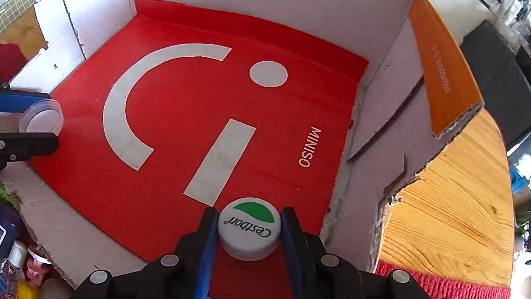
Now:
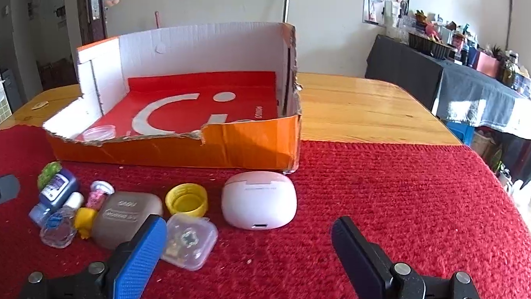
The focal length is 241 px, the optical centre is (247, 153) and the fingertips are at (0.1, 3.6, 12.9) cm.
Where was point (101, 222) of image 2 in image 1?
out of view
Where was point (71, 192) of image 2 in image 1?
[13, 241]
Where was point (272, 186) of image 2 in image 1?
out of view
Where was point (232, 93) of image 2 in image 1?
[284, 69]
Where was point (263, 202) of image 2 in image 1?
out of view
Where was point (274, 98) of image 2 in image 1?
[349, 113]
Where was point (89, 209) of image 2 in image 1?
[28, 286]
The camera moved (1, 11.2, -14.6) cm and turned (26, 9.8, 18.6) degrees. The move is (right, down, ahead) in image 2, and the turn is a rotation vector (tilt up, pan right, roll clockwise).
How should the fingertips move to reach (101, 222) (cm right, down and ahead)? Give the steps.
Same point in image 1: out of view, so can't triangulate
Estimated depth ≈ 14.1 cm
Right of the camera ≈ -10.3 cm
Down from the camera ≈ 4.8 cm
Offset = (right, down, depth) - fingertips = (-10.3, 4.8, 14.1) - (0.1, 3.6, 12.9) = (-10.4, 1.2, 1.2) cm
Would closing now pinch that exact spot? no
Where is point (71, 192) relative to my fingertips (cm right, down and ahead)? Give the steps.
Same point in image 1: (13, 241)
Lens distortion: too large to triangulate
Estimated depth ≈ 17.1 cm
Right of the camera ≈ -15.7 cm
Down from the camera ≈ 3.5 cm
Offset = (right, down, depth) - fingertips = (-15.7, 3.5, 17.1) - (0.1, 3.6, 12.9) = (-15.8, -0.1, 4.2) cm
Would closing now pinch that exact spot? no
